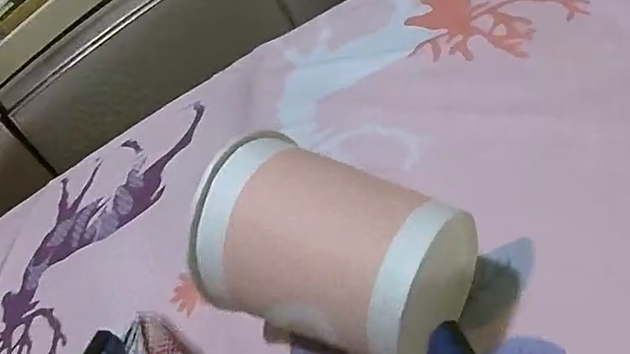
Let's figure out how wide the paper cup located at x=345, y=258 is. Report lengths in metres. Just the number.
0.055
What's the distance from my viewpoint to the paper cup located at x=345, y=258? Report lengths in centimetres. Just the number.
14.7
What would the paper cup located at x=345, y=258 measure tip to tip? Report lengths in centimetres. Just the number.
9.4
